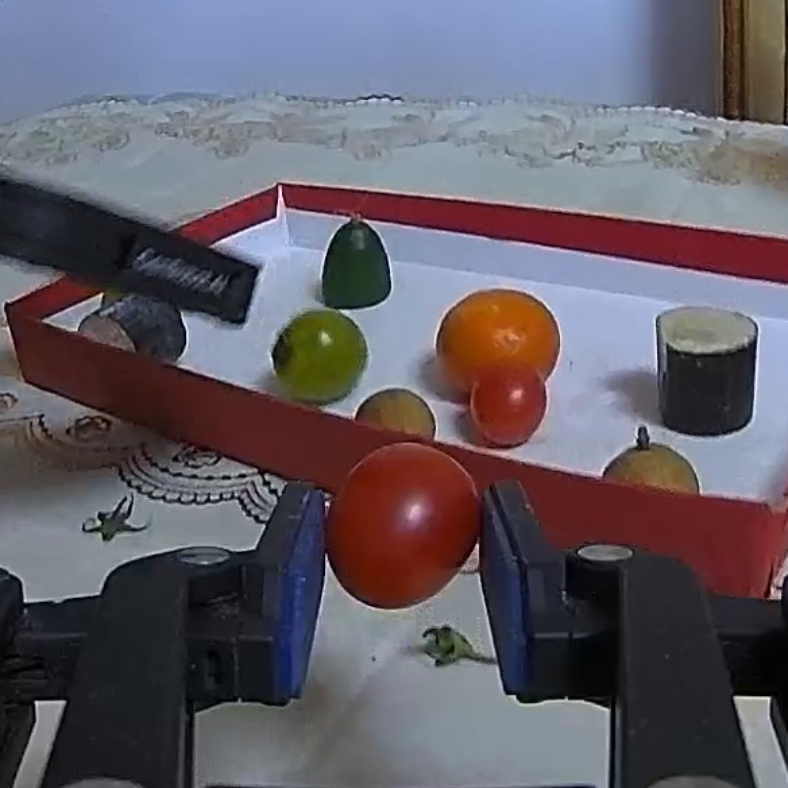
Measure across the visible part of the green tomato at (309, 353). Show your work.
Real size ≈ 3.3 cm
Endpoints: (273, 342), (364, 372)
Apparent size = √((364 − 273)² + (372 − 342)²) = 96 px
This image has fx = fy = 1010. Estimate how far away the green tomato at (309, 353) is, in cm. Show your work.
Distance = focal length × real size / apparent size = 1010 × 3.3 / 96 = 34.7 cm
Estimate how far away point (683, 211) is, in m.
0.546
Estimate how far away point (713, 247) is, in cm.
41.4
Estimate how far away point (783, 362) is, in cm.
36.8
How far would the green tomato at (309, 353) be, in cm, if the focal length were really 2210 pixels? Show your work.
Distance = focal length × real size / apparent size = 2210 × 3.3 / 96 = 76.0 cm
